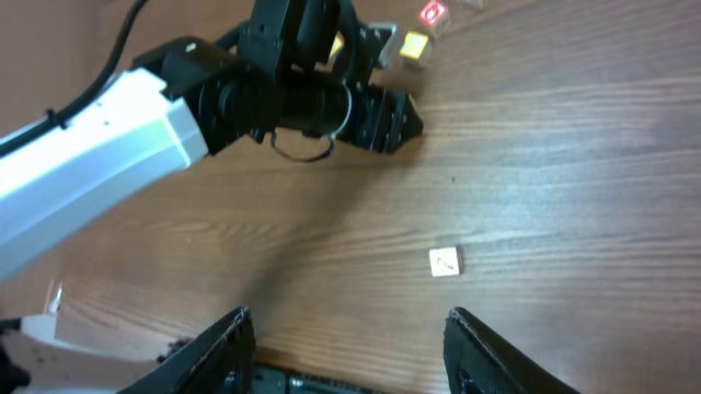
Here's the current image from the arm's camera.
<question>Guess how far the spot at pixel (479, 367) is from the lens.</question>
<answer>7 centimetres</answer>
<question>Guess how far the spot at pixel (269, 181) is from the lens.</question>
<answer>57 centimetres</answer>
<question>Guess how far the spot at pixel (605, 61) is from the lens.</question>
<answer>38 centimetres</answer>
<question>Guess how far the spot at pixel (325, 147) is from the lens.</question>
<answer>53 centimetres</answer>
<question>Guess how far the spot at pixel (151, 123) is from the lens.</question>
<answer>22 centimetres</answer>
